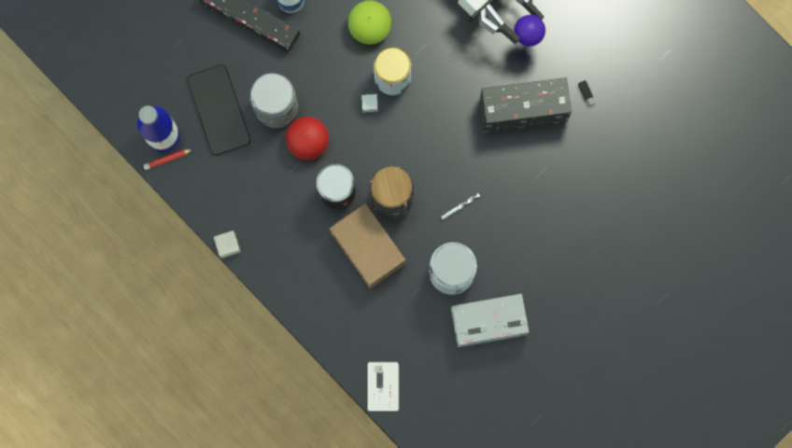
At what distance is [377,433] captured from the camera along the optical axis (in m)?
4.37

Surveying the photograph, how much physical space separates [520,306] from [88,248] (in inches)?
45.06

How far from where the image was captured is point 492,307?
3682 millimetres

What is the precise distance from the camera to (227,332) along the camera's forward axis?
173.16 inches

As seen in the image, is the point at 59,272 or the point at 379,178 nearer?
the point at 379,178

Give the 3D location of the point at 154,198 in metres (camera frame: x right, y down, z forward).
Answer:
(-0.511, -0.054, 4.433)

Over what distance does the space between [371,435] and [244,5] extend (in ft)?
3.44

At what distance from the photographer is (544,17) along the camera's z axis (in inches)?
146.36

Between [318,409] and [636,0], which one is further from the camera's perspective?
[318,409]

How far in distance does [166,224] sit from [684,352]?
1.23 m

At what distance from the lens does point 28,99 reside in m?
4.46

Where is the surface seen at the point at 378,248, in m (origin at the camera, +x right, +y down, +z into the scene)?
(-0.031, 0.044, 3.696)

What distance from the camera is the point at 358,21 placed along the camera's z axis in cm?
374.9

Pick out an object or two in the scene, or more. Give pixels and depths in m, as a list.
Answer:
- card [383, 386]: 3.738 m

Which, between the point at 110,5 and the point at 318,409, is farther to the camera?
the point at 318,409

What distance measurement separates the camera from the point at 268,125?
3.78m

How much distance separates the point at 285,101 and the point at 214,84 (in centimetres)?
19.8

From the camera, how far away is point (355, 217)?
3702 mm
